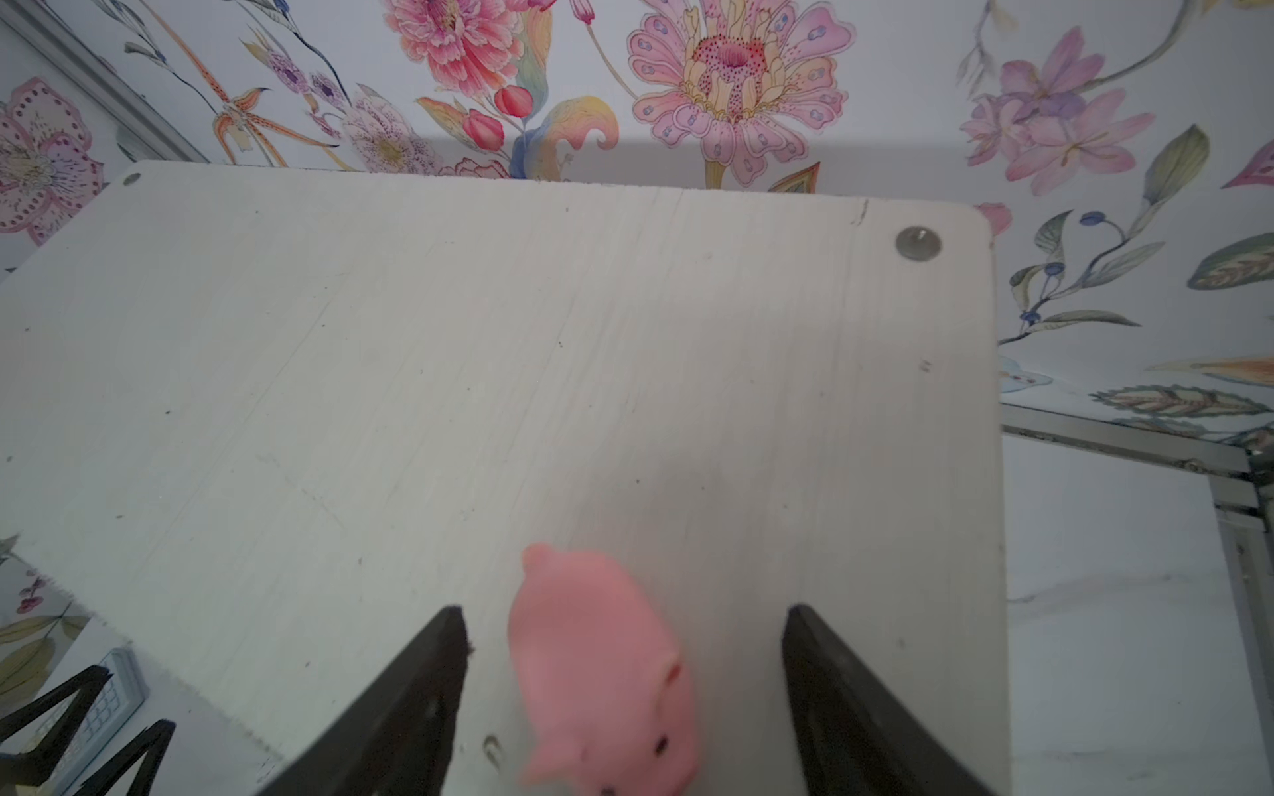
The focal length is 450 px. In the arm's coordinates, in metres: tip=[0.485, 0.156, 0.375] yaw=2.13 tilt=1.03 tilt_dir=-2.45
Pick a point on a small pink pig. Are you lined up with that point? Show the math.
Small pink pig: at (594, 651)
Spot straight below the gripper: (636, 639)
Offset right in the image ≈ -0.006 m
Offset up in the image ≈ -0.003 m
Image right, in the arm's axes = (cos(yaw), sin(yaw)) = (cos(2.13), sin(2.13)) = (-0.531, 0.848)
Image up, in the arm's axes = (-sin(yaw), cos(yaw)) = (-0.848, -0.531)
Move = offset right × image right + offset up × image up = -0.006 × (-0.531, 0.848) + (-0.003) × (-0.848, -0.531) = (0.006, -0.003) m
Target = tip + move = (0.485, 0.156) + (0.006, -0.003) = (0.491, 0.153) m
Length of the move = √(0.006² + (-0.003)²) = 0.007 m
Lined up (within 0.02 m)? 0.007 < 0.02, so yes
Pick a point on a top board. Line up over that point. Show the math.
Top board: at (338, 385)
Spot straight below the gripper: (636, 639)
Offset right in the image ≈ -0.114 m
Offset up in the image ≈ 0.078 m
Image right, in the arm's axes = (cos(yaw), sin(yaw)) = (cos(2.13), sin(2.13)) = (-0.531, 0.848)
Image up, in the arm's axes = (-sin(yaw), cos(yaw)) = (-0.848, -0.531)
Move = offset right × image right + offset up × image up = -0.114 × (-0.531, 0.848) + 0.078 × (-0.848, -0.531) = (-0.006, -0.138) m
Target = tip + move = (0.485, 0.156) + (-0.006, -0.138) = (0.479, 0.018) m
Length of the move = √((-0.006)² + (-0.138)²) = 0.138 m
Lined up before moving (within 0.02 m)? 0.138 ≥ 0.02, so no
